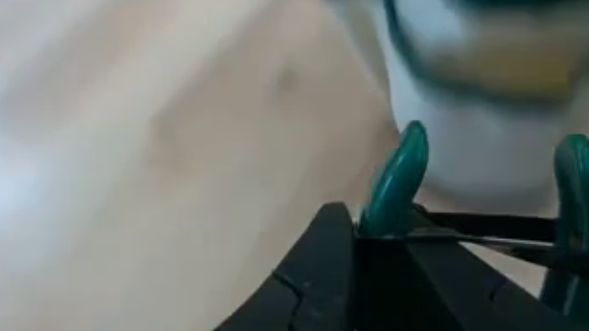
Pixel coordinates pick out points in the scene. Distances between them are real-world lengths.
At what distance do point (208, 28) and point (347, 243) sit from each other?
0.279 meters

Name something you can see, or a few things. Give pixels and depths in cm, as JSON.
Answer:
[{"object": "gardening bag", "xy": [523, 6], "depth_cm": 14.6}, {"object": "pruners", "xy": [389, 190], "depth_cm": 10.2}]

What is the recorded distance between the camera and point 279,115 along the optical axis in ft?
0.983

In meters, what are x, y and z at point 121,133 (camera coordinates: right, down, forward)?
(-0.092, -0.018, 0.306)

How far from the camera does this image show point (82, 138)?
1.007 feet

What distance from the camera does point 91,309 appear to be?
0.255 m

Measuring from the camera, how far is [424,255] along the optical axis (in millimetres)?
83

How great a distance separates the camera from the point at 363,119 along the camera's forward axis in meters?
0.292

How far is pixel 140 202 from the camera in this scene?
0.281m

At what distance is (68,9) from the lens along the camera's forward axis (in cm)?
36.7

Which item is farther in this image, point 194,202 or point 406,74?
point 194,202

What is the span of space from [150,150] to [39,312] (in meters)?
0.091

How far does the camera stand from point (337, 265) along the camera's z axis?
0.260ft

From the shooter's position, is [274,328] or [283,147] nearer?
[274,328]

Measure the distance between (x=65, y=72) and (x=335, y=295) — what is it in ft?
1.013

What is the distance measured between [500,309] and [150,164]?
247mm

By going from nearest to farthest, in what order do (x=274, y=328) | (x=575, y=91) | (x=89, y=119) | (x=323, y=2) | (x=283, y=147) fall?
1. (x=274, y=328)
2. (x=575, y=91)
3. (x=283, y=147)
4. (x=89, y=119)
5. (x=323, y=2)

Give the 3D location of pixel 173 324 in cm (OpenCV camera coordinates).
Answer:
(-5.1, 6.7, 24.6)
